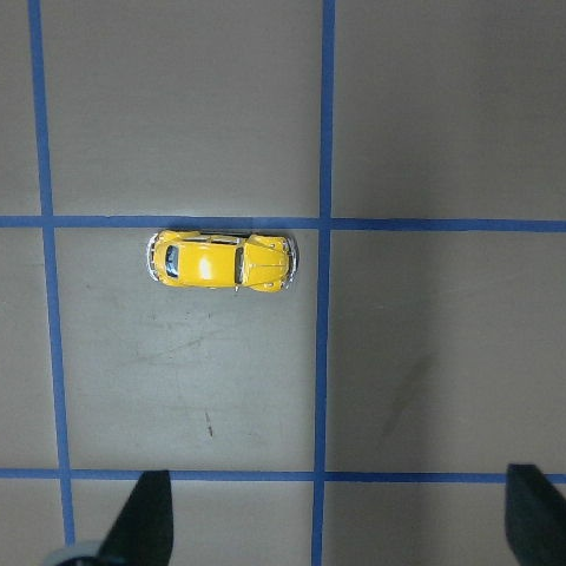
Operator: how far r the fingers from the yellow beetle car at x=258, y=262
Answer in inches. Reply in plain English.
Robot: The gap between the jaw tips and the yellow beetle car at x=258, y=262 is about 11.9in.
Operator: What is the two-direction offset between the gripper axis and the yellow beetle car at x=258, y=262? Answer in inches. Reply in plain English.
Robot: The in-plane displacement from the gripper axis to the yellow beetle car at x=258, y=262 amounts to 1.7in left and 1.7in up.
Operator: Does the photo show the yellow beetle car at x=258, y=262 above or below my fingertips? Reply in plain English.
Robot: The yellow beetle car at x=258, y=262 appears above the fingertips in the photo.
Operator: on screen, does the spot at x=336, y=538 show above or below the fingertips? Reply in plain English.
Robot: The spot at x=336, y=538 appears below the fingertips in the photo.
